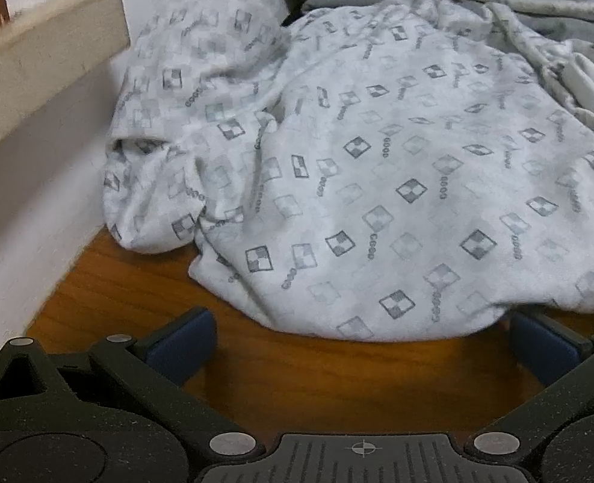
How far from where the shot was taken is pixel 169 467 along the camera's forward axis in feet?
0.19

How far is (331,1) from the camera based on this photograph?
0.33 m

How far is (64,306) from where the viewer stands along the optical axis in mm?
165

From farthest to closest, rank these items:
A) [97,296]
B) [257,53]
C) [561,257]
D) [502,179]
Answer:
[257,53]
[97,296]
[502,179]
[561,257]

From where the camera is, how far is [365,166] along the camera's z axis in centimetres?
16.8

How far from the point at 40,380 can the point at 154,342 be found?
0.03 metres

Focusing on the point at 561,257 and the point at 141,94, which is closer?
the point at 561,257

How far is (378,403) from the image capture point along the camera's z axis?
127 millimetres

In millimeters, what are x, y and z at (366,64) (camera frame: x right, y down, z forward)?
(32, -84, 204)

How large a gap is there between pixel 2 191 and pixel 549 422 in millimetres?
180

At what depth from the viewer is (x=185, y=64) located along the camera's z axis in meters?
0.17

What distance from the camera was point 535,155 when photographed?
0.15m

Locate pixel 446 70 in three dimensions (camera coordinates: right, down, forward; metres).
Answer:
(0.070, -0.081, 0.198)

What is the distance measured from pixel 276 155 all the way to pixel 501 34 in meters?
0.19

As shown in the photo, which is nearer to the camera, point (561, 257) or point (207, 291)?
point (561, 257)

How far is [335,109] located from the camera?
191mm

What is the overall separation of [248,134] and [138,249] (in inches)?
2.36

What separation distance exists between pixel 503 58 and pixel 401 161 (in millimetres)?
99

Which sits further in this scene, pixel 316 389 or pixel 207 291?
pixel 207 291

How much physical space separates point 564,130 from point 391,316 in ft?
0.34

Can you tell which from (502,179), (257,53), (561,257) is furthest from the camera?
(257,53)

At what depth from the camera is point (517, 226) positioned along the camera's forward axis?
131mm

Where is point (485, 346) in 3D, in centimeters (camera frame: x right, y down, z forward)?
(5.9, 3.5, 13.5)
